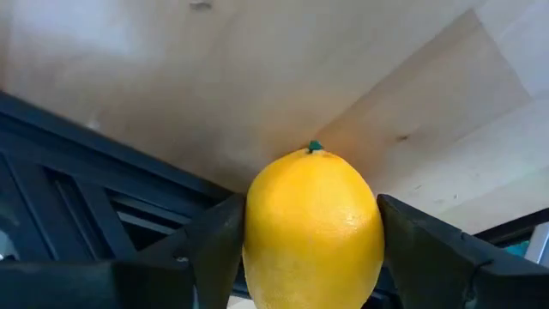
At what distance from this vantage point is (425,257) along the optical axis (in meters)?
0.073

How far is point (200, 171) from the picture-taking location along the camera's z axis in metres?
0.131

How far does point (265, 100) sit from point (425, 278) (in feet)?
0.247

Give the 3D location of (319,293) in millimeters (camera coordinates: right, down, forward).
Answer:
(13, 42, 85)

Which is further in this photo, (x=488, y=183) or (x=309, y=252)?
(x=488, y=183)

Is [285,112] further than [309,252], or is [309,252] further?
[285,112]

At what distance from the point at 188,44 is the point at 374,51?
5.9 cm

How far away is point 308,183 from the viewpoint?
8.9cm

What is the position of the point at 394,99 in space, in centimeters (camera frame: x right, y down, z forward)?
(4.4, -2.1, 10.3)

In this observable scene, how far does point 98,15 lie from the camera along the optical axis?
0.258 ft

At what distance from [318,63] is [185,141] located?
63mm

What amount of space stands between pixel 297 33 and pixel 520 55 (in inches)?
2.88

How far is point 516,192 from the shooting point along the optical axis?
0.144 meters

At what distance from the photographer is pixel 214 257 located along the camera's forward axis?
0.253ft

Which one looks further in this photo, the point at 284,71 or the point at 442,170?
the point at 442,170

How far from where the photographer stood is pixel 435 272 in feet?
0.227

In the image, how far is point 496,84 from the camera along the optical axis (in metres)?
0.098

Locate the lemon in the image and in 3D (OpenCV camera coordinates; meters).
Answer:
(313, 227), at (0.011, 0.021, 0.084)
